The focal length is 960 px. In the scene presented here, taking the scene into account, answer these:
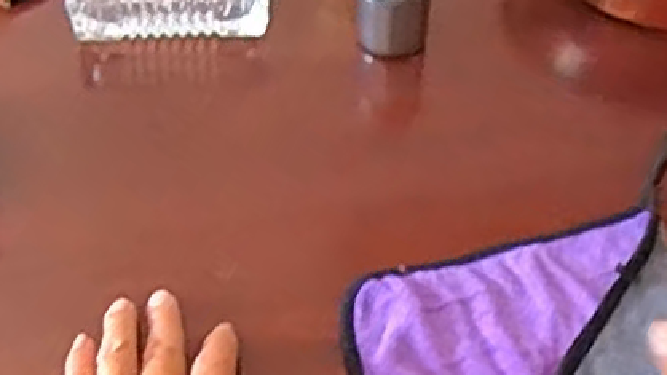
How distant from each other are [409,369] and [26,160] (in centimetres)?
30.9

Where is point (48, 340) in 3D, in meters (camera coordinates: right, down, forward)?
(-0.153, 0.082, 0.503)

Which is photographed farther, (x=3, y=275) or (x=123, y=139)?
(x=123, y=139)

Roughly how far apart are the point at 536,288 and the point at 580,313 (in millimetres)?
26

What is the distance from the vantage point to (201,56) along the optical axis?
2.341 ft

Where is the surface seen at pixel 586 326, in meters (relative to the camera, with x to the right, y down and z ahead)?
(0.129, 0.071, 0.514)

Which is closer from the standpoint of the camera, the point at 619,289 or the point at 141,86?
the point at 619,289

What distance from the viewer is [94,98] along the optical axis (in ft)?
2.38

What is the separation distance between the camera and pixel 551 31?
0.85 meters

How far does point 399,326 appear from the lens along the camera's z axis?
20.09 inches

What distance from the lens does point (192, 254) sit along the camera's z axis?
0.57 meters

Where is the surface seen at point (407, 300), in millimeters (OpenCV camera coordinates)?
(39, 61, 524)

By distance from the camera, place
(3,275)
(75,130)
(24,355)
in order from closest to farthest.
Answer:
(24,355) → (3,275) → (75,130)

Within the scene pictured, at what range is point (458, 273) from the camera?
54.2cm

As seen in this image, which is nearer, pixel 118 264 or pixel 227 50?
pixel 118 264

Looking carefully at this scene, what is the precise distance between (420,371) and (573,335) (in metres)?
0.08

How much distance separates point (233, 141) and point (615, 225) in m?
0.30

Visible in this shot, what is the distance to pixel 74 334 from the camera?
503mm

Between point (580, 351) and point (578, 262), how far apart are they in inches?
2.41

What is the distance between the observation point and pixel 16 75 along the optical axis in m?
0.69

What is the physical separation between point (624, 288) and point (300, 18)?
44.2 cm

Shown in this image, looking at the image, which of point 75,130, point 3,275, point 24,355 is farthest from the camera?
point 75,130

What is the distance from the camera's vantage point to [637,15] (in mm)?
725
